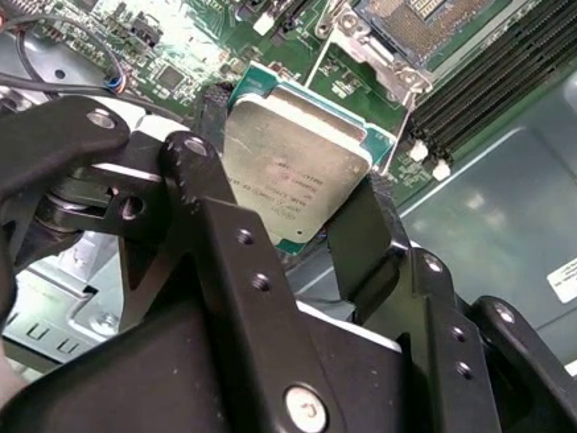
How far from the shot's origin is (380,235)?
13.3 cm

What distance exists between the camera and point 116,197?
0.350 feet

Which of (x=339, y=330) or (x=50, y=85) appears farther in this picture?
(x=50, y=85)

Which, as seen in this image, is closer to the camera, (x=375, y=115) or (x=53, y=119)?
(x=53, y=119)

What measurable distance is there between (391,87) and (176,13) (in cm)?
11.9

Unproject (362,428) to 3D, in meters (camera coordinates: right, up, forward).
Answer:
(0.010, -0.030, 0.077)

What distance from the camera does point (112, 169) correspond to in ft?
0.339

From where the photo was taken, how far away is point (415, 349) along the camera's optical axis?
0.316 feet

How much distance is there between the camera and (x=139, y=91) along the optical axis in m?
0.285

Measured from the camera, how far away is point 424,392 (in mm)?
85

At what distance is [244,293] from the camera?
0.078m

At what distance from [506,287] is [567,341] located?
40 millimetres

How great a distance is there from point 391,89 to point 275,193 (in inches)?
5.92

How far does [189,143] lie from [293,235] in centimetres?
5.7

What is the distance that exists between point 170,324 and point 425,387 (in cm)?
4.1

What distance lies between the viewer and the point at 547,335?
0.227 meters

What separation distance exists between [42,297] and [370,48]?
0.705 feet

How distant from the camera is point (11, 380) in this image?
0.065 metres

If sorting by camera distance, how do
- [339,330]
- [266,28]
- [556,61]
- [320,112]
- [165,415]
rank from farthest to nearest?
[556,61], [266,28], [320,112], [339,330], [165,415]

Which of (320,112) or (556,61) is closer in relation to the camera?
(320,112)

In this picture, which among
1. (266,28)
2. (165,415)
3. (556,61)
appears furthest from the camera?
(556,61)

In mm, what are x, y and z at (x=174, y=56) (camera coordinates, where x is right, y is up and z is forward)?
(-61, 86, 273)

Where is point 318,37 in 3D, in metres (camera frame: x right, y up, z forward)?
(0.016, 0.094, 0.270)
